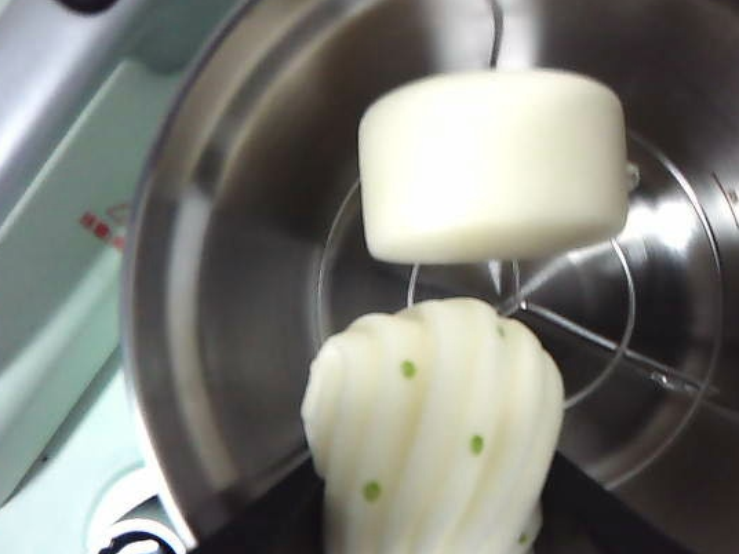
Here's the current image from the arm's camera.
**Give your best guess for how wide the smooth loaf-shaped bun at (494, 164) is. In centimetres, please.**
3.8 cm

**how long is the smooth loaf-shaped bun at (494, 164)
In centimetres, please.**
5.9 cm

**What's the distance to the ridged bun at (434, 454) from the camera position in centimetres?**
9.1 cm

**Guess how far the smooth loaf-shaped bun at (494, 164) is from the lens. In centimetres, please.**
12.4 cm

